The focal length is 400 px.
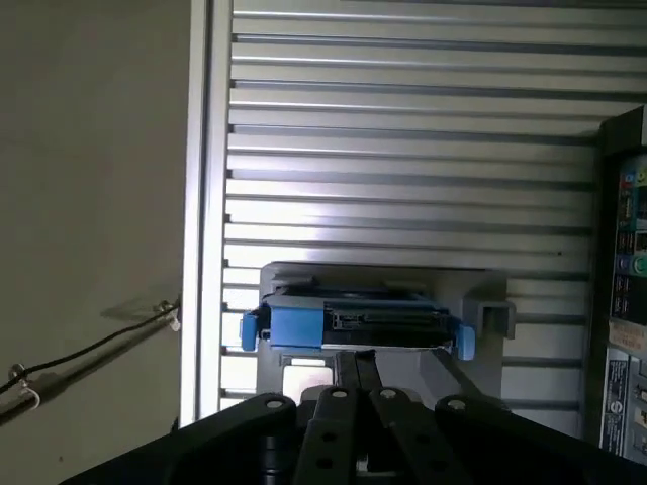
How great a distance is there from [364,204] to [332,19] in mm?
171

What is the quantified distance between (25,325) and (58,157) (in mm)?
523

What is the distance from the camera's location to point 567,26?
36.0 centimetres

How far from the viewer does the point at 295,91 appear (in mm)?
362

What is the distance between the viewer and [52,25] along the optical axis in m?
1.197

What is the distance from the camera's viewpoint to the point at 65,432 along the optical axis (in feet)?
3.995

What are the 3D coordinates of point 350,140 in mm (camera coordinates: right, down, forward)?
(24, -97, 361)

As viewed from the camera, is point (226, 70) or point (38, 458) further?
point (38, 458)

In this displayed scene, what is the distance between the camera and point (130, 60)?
46.77 inches

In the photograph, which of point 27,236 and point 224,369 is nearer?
point 224,369

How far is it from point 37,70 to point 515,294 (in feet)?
4.779

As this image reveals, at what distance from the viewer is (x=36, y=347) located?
1.207 m

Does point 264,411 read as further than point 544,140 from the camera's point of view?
No

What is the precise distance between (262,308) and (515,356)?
0.260 meters

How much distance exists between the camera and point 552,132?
361 millimetres

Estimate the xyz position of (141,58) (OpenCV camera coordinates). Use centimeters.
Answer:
(-54.5, -57.0, 118.7)

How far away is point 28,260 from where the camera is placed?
120.4cm

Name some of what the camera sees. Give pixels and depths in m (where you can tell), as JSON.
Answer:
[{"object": "disk", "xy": [355, 322], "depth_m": 0.209}, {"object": "black cable", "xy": [83, 351]}]
